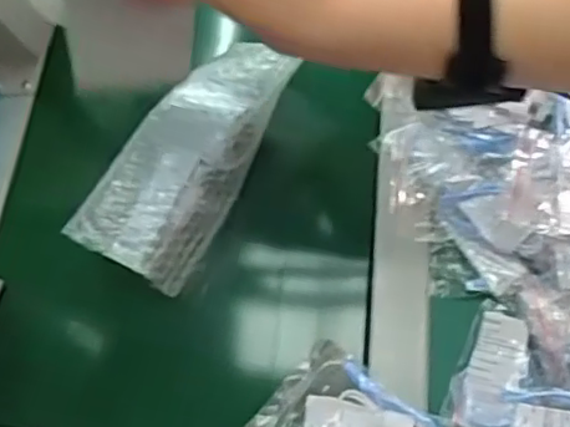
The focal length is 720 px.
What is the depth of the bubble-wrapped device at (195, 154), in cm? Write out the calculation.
Edges: (257, 44), (120, 265)
Actual size ≈ 19.9 cm
Size in pixels = √((257 - 120)² + (265 - 44)²) = 260 px
Distance = focal length × actual size / size in pixels = 720 × 19.9 / 260 = 55.1 cm
